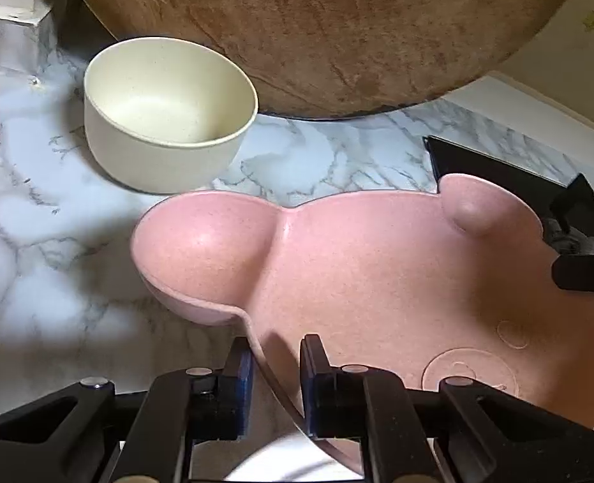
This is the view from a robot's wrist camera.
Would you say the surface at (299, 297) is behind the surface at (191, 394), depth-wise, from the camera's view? Yes.
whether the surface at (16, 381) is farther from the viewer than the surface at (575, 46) No.
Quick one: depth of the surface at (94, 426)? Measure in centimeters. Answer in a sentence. That's 7.7 cm.
